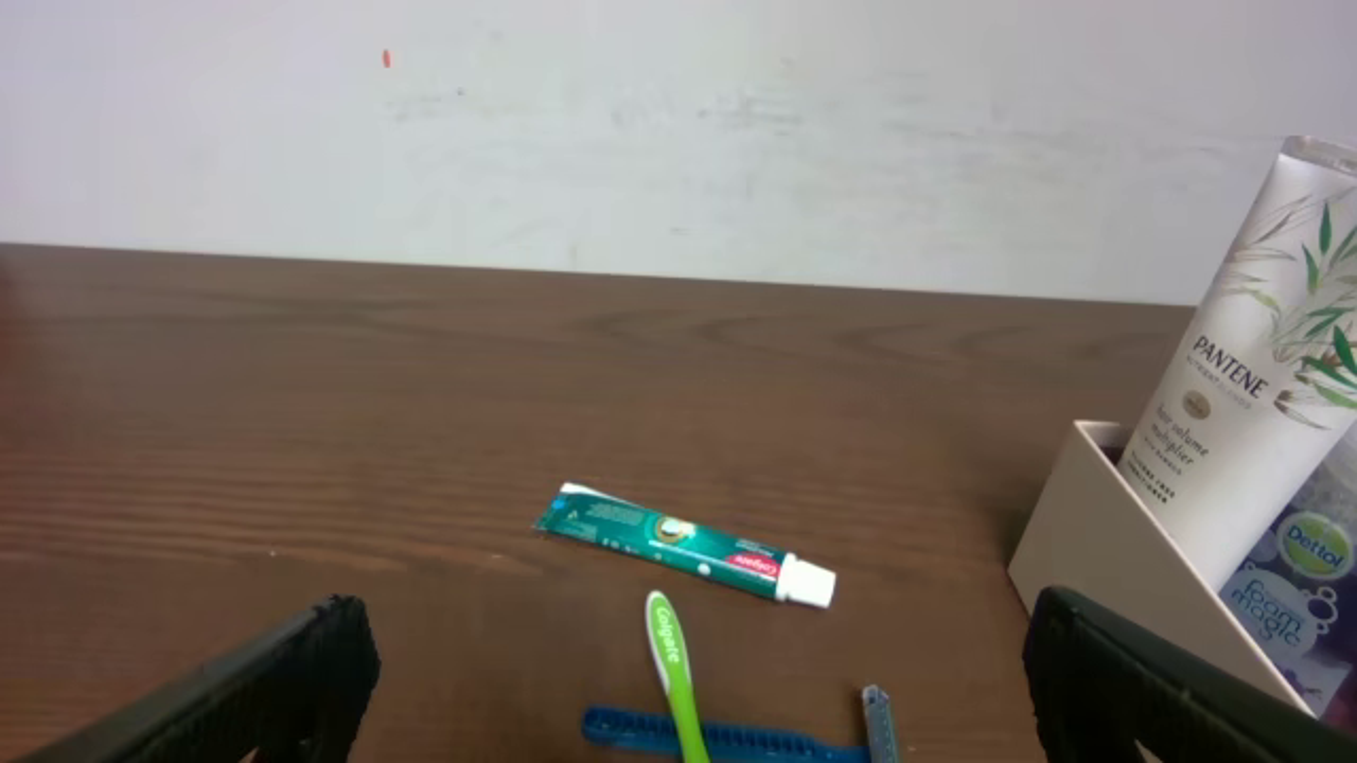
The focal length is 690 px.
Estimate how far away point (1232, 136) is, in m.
0.57
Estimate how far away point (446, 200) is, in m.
0.58
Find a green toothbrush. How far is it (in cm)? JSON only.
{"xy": [662, 617], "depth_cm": 28.0}
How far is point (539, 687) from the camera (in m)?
0.27
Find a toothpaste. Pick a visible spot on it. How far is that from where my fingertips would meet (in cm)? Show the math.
Where the fingertips would meet: at (676, 627), depth ≈ 9.5 cm
Toothpaste: at (590, 518), depth ≈ 33.4 cm
Forward = object depth − fingertip depth = 33.4 − 9.5 = 23.9 cm
Right of the fingertips ≈ -4.4 cm
Down from the fingertips ≈ 3.1 cm
Total distance = √(forward² + right² + down²) = √(23.9² + (-4.4)² + 3.1²) = 24.5 cm
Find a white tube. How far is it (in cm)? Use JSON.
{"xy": [1252, 410], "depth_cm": 22.3}
